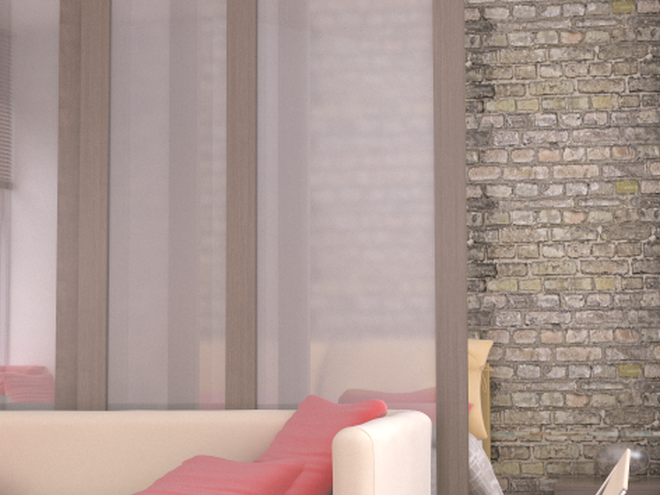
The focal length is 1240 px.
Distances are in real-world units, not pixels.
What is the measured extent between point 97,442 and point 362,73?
1.45 meters

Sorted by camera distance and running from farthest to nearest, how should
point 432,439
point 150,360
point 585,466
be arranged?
point 585,466 → point 150,360 → point 432,439

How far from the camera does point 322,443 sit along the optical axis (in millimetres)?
3427

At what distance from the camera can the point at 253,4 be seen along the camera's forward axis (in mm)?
4213

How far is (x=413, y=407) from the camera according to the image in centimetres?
398

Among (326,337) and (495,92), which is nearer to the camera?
(326,337)

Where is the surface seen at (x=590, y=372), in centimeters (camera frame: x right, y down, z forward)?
(141, 68, 661)

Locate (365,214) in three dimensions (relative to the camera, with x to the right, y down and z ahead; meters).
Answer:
(0.12, -0.11, 4.07)

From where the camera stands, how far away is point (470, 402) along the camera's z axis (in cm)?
644

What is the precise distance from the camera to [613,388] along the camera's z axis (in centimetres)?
657

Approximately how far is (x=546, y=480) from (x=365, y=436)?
12.8ft

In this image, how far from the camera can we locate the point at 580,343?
6.63 m

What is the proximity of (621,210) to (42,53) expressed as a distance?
338 cm

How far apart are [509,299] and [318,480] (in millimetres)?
3581

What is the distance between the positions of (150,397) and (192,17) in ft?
4.26

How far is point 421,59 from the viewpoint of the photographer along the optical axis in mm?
4068

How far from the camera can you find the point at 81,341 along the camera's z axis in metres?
4.32

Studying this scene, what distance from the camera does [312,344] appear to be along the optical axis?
4.09 metres

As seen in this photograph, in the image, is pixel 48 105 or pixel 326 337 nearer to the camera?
pixel 326 337

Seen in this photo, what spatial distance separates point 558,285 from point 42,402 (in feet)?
10.5

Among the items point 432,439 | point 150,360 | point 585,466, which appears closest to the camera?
point 432,439

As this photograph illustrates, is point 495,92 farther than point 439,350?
Yes

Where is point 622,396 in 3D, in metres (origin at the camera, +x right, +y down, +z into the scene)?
(1.58, 0.80, 6.55)
